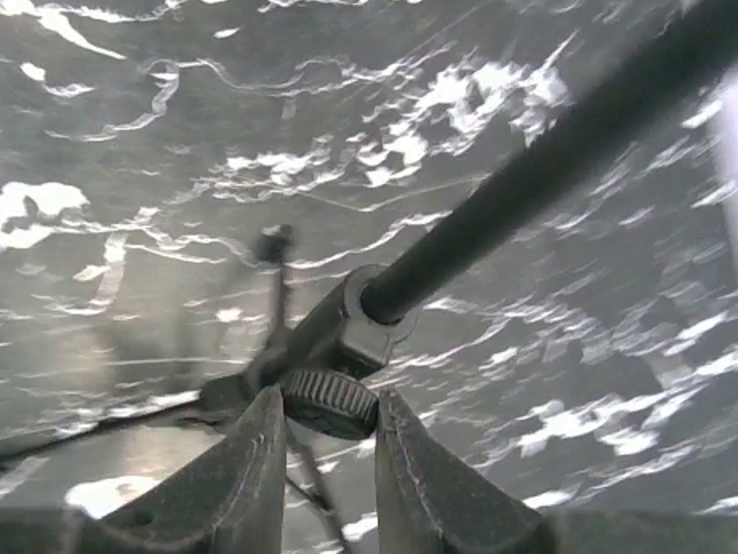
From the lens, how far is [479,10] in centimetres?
41.8

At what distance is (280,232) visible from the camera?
0.32m

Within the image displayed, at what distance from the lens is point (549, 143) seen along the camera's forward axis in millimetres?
102

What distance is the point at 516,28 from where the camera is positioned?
434mm

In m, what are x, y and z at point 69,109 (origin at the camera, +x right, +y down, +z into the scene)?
(-0.134, -0.075, 0.278)

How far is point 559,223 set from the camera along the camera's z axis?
43.0 centimetres

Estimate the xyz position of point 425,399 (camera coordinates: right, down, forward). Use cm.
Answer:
(3.1, 6.9, 35.3)

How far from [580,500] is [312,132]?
0.933 feet

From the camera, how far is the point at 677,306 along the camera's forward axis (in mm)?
484

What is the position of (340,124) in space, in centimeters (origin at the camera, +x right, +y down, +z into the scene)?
(-1.6, -8.3, 35.0)

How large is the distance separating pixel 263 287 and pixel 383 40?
6.55 inches

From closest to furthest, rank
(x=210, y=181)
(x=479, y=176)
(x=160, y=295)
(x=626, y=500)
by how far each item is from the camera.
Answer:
(x=160, y=295)
(x=210, y=181)
(x=479, y=176)
(x=626, y=500)

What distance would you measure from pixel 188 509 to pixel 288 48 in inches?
12.04

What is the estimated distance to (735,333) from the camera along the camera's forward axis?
519 mm

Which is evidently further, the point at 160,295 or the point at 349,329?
the point at 160,295

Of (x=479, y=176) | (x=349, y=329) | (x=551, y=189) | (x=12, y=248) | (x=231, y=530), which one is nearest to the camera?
(x=231, y=530)

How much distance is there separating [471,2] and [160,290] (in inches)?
10.82

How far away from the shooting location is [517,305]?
400mm

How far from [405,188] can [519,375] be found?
0.446 feet

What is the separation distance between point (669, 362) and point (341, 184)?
291mm

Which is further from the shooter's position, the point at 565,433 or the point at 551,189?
the point at 565,433

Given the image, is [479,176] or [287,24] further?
[479,176]

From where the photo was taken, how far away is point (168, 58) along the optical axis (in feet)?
1.00
